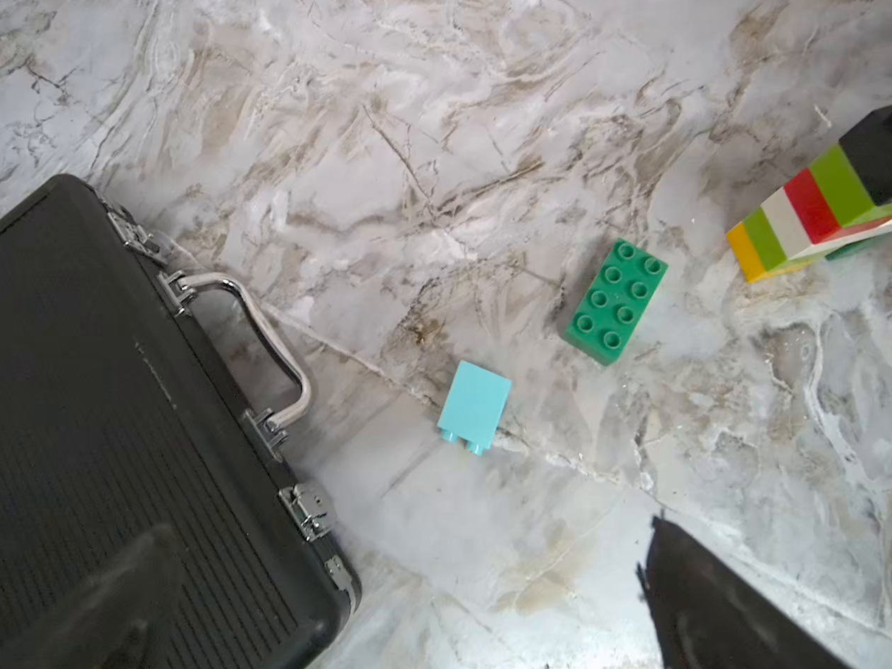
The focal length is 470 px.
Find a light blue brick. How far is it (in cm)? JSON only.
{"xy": [477, 396], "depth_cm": 27.1}
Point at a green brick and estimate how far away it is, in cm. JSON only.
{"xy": [609, 314], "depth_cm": 27.3}
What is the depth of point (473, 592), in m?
0.257
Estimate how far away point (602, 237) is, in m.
0.305
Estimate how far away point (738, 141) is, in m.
0.314
